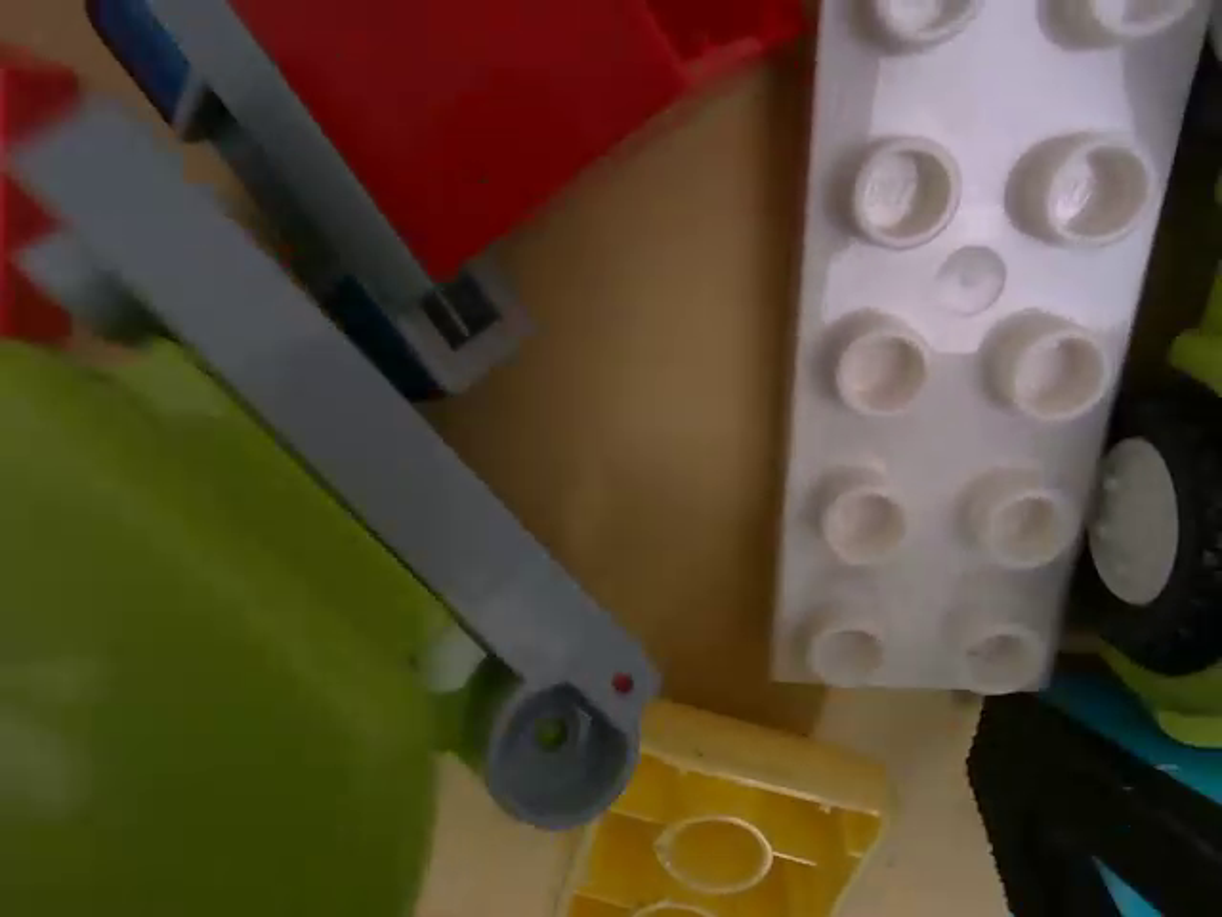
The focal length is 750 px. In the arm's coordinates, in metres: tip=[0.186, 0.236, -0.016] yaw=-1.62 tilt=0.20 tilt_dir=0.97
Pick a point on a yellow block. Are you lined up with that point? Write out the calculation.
Yellow block: at (734, 812)
Going straight down, the gripper lands at: (631, 736)
Error right in the image ≈ 0.014 m
Error up in the image ≈ -0.005 m
Image right, in the arm's axes = (cos(yaw), sin(yaw)) = (cos(-1.62), sin(-1.62)) = (-0.049, -0.999)
Image up, in the arm's axes = (-sin(yaw), cos(yaw)) = (0.999, -0.049)
Move = error right · image right + error up · image up = 0.014 · (-0.049, -0.999) + (-0.005) · (0.999, -0.049) = (-0.006, -0.014) m
Goal = tip + move = (0.186, 0.236) + (-0.006, -0.014) = (0.180, 0.222) m
Length of the move = √((-0.006)² + (-0.014)²) = 0.015 m
Lined up (within 0.02 m)? 0.015 < 0.02, so yes
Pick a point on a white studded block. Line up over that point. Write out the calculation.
White studded block: at (955, 363)
Going straight down, the gripper lands at: (631, 736)
Error right in the image ≈ 0.034 m
Error up in the image ≈ 0.049 m
Image right, in the arm's axes = (cos(yaw), sin(yaw)) = (cos(-1.62), sin(-1.62)) = (-0.049, -0.999)
Image up, in the arm's axes = (-sin(yaw), cos(yaw)) = (0.999, -0.049)
Move = error right · image right + error up · image up = 0.034 · (-0.049, -0.999) + 0.049 · (0.999, -0.049) = (0.047, -0.036) m
Goal = tip + move = (0.186, 0.236) + (0.047, -0.036) = (0.233, 0.200) m
Length of the move = √(0.047² + (-0.036)²) = 0.059 m
Lined up before the move (within 0.02 m)? 0.059 ≥ 0.02, so no
